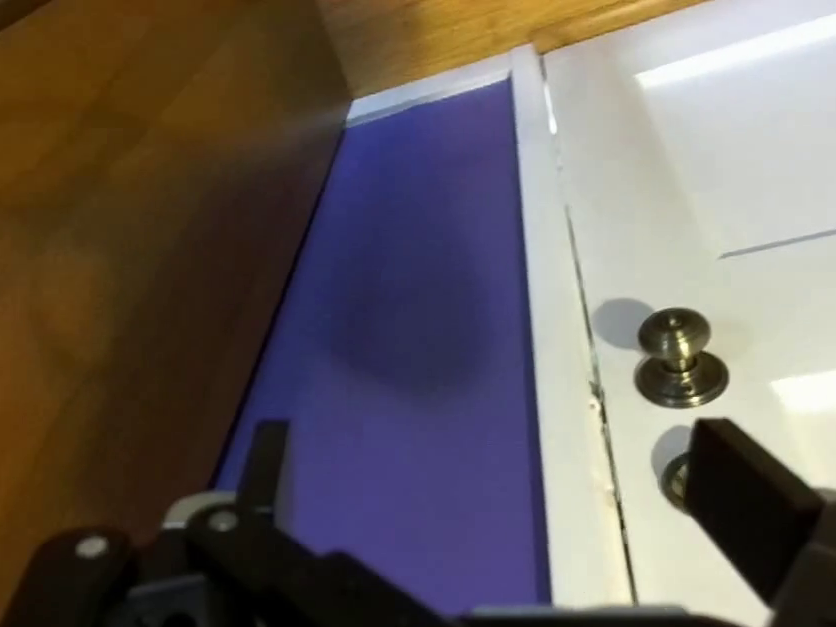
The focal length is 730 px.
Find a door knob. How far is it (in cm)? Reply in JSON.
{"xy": [682, 373], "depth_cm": 58.0}
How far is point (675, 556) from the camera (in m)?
0.49
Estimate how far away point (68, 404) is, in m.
0.52
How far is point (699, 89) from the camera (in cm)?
96.5
